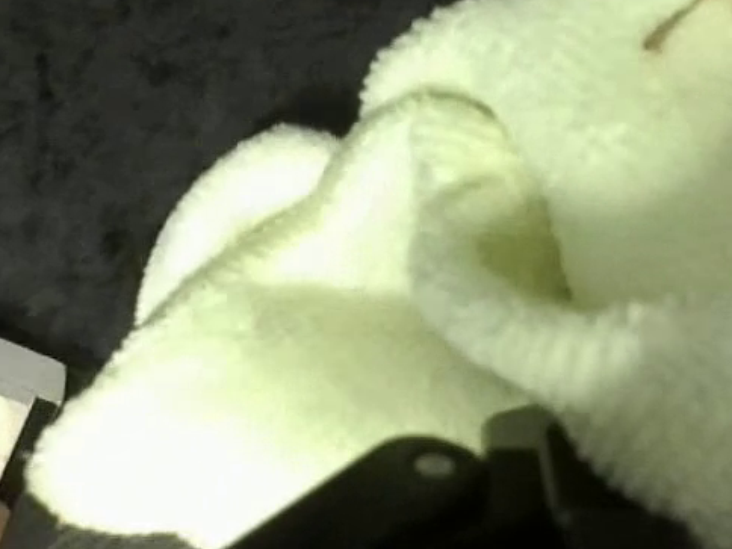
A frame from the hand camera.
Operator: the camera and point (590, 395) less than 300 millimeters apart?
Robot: Yes.
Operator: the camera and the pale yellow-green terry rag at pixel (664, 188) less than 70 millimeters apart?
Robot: No.
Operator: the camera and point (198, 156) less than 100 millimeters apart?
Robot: No.
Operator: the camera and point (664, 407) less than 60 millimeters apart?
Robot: No.
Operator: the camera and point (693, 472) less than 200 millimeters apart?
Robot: Yes.
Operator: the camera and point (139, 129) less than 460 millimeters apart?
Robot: Yes.
